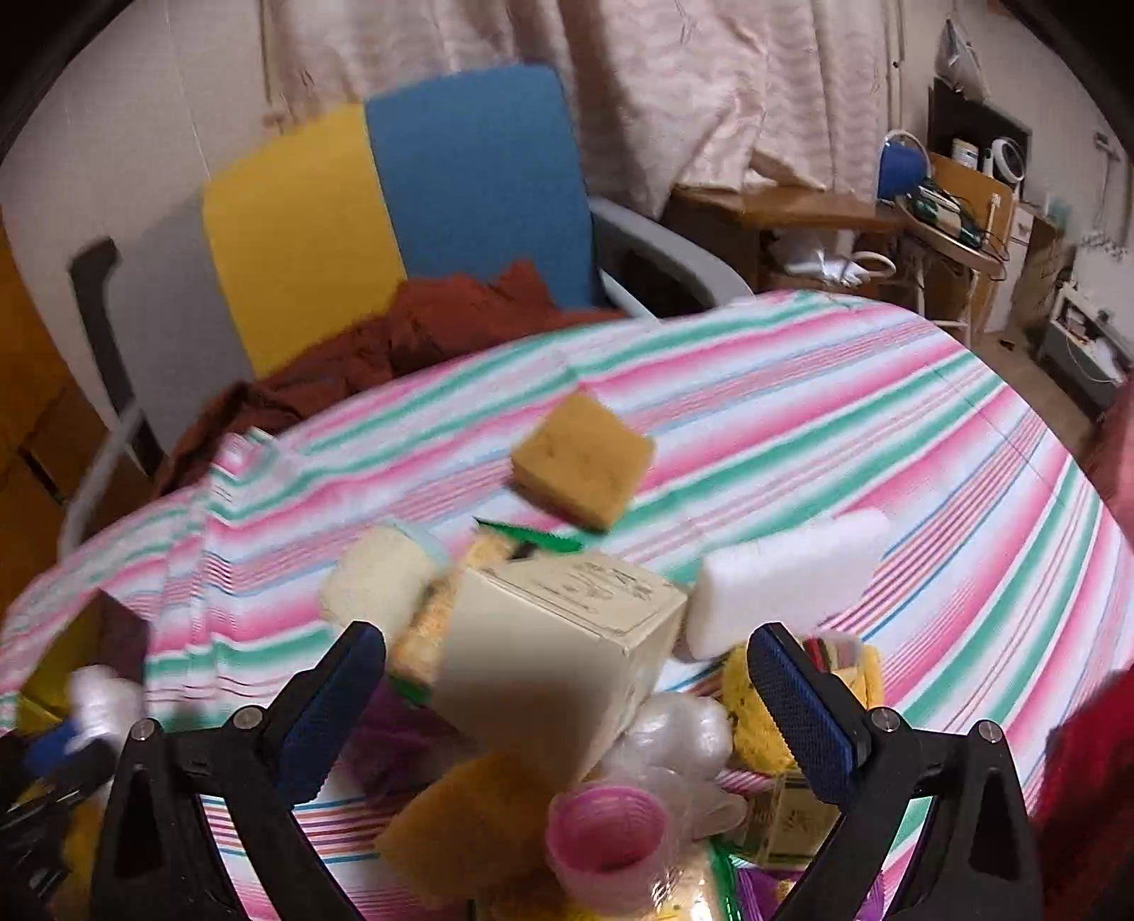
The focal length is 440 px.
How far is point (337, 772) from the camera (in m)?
0.16
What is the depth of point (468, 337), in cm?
35.8
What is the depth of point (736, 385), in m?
0.30
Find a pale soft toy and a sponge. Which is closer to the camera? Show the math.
Pale soft toy: at (383, 574), depth ≈ 19.7 cm
Sponge: at (585, 465), depth ≈ 23.6 cm
Depths: 19.7 < 23.6
Closer: pale soft toy
